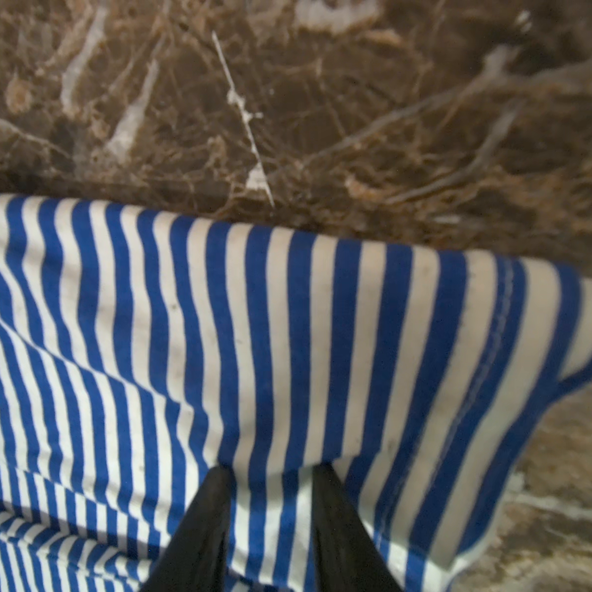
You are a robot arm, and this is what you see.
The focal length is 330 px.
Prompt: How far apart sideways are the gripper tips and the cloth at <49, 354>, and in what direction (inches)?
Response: Estimate: 2.8 inches left.

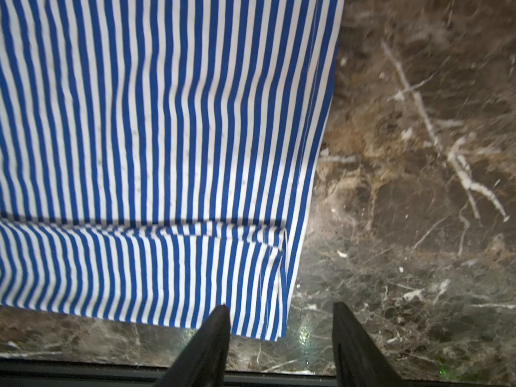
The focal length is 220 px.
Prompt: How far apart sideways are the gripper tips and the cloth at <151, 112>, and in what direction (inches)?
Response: Estimate: 3.7 inches left.

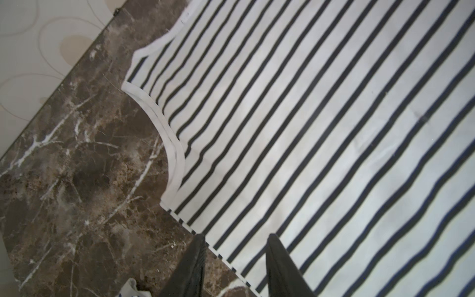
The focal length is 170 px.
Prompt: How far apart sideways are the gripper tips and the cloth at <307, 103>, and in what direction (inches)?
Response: Estimate: 2.9 inches right.

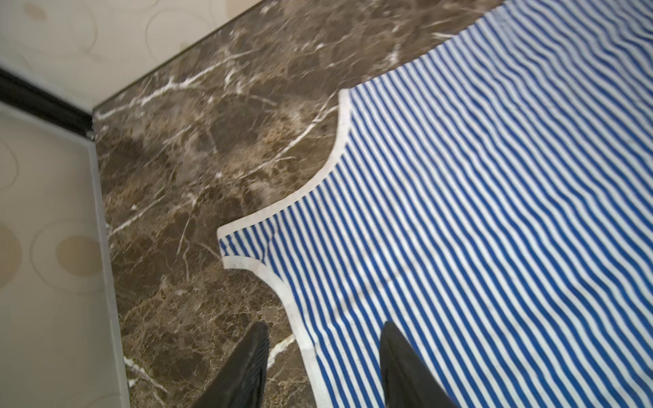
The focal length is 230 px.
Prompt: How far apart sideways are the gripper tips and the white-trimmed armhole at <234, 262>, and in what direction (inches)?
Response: Estimate: 3.8 inches left.

